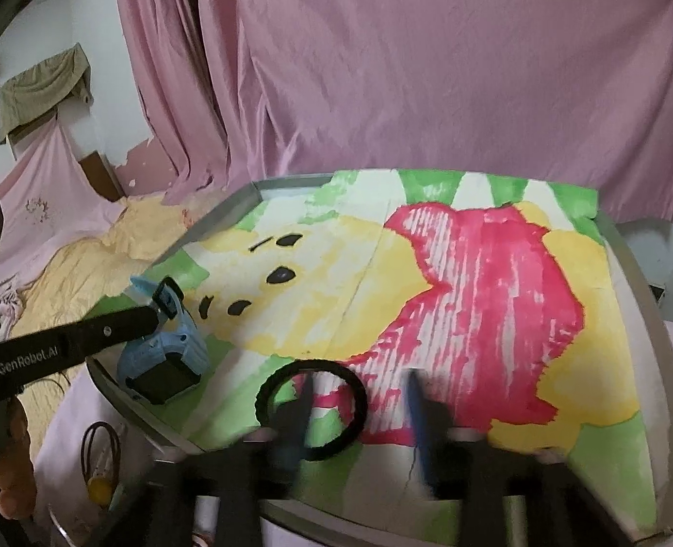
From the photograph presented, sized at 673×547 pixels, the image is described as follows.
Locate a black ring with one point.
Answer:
(314, 405)

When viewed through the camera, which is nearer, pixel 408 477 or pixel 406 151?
pixel 408 477

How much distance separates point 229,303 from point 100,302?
0.11 metres

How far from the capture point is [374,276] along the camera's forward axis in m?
0.20

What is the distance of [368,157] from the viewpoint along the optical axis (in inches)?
31.49

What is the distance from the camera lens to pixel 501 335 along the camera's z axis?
0.14m

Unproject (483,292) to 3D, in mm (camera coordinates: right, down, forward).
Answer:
(92, 11, 171)

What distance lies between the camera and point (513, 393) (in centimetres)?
11.7

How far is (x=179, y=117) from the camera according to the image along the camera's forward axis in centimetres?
122.0

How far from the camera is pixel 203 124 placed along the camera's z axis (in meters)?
1.16

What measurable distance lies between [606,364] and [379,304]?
14.6 cm

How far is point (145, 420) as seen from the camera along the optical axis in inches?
4.51

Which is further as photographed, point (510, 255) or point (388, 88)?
point (388, 88)

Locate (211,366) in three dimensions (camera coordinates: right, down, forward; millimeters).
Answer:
(-78, 55, 166)

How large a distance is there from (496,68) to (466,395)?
817 mm

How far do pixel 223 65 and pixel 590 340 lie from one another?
1.09 meters

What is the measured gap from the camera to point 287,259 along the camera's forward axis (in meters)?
0.23
